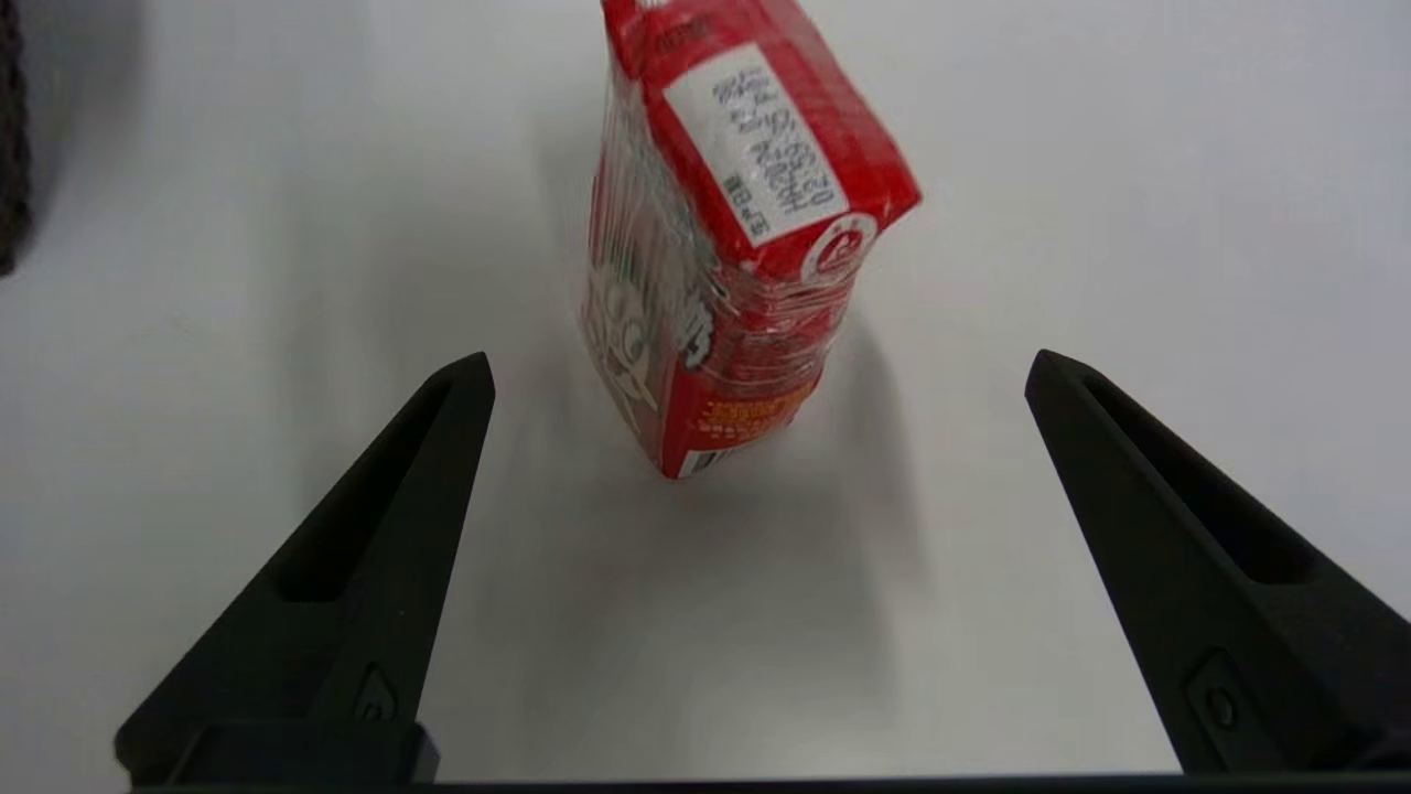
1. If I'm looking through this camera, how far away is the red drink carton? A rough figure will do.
around 9 cm
